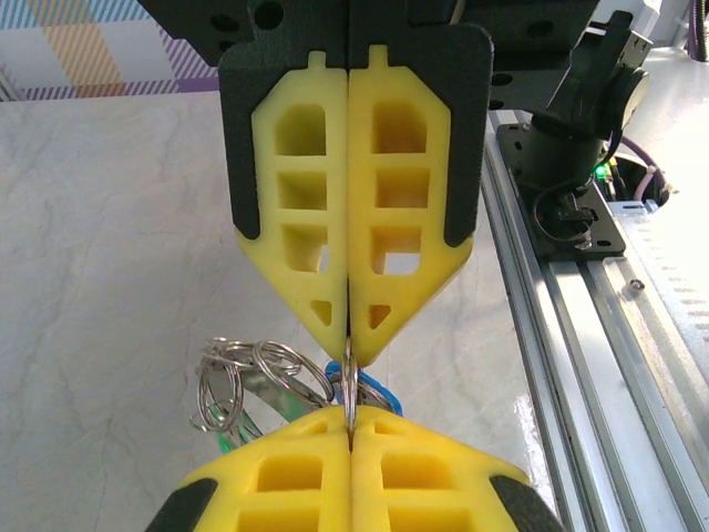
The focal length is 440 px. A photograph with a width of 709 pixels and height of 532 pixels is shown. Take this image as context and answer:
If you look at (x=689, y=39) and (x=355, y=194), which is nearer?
(x=355, y=194)

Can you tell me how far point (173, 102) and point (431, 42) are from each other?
0.609 meters

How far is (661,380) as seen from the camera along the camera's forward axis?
0.278 meters

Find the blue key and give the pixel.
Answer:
[374,390]

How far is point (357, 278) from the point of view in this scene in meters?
0.091

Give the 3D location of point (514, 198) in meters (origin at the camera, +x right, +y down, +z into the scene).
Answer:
(0.154, -0.064, 0.403)

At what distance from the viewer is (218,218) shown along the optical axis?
1.386 ft

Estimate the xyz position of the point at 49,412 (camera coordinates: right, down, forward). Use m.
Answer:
(-0.207, 0.100, 0.297)

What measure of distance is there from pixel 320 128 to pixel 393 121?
1.6 cm

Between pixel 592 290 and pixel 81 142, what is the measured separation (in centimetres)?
59.3

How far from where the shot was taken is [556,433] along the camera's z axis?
26.6cm

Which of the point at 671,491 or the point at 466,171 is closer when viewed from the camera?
the point at 466,171

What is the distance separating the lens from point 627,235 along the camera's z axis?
367 mm

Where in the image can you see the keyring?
(236, 399)

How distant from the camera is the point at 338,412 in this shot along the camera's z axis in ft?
0.283

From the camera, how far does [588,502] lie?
0.239m

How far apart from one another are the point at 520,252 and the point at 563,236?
0.117 feet

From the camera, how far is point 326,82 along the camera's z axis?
83 mm

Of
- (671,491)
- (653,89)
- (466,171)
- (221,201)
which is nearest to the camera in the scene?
(466,171)
